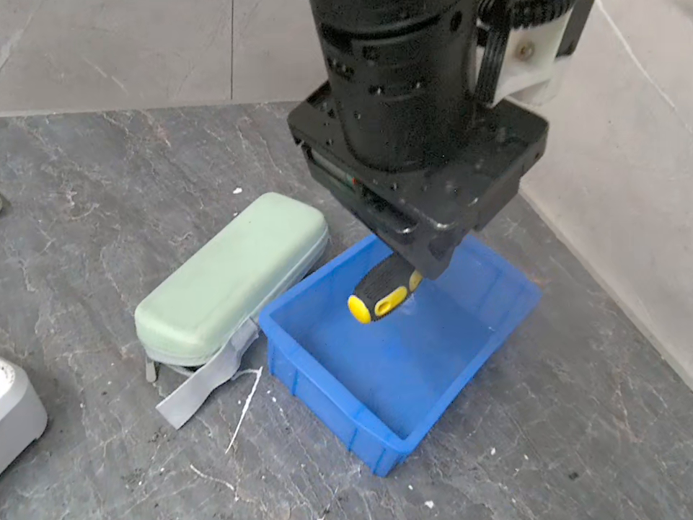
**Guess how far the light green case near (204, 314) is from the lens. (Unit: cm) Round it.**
Approximately 34 cm

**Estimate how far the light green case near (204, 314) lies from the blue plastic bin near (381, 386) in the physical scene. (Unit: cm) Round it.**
Approximately 14 cm

